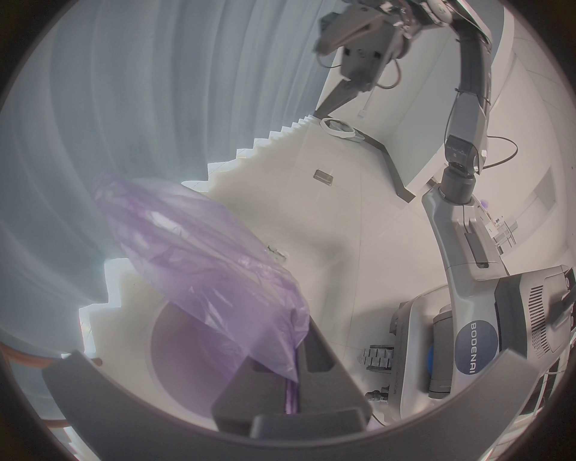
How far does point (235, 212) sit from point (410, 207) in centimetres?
128.2

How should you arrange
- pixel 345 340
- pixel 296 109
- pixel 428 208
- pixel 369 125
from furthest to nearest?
pixel 369 125, pixel 296 109, pixel 345 340, pixel 428 208

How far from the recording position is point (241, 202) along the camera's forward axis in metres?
0.652

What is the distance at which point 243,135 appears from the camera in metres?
0.711

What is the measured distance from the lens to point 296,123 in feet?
4.552

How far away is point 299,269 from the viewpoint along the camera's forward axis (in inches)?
21.00

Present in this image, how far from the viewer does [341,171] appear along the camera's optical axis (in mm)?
1012

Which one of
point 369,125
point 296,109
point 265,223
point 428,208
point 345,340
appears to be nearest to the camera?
point 428,208

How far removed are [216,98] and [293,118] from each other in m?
0.863

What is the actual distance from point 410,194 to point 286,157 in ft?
3.297

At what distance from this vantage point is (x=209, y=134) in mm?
548

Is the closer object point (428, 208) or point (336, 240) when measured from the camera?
point (428, 208)

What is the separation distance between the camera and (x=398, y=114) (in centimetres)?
133.1

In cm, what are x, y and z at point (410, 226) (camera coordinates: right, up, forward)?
(83.3, 2.6, 88.1)

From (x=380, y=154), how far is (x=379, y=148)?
0.220 meters

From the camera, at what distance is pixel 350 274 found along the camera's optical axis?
56.6 centimetres

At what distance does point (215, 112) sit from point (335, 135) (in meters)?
1.314

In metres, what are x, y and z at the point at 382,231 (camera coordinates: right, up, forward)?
(0.515, -0.005, 0.764)

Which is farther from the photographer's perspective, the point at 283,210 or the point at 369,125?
the point at 369,125

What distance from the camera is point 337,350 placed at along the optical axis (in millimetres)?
395

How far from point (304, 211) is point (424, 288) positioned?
75.1 centimetres

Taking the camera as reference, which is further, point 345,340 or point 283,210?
point 283,210

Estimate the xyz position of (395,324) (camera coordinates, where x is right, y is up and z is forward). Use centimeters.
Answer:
(34.6, -30.1, 38.8)
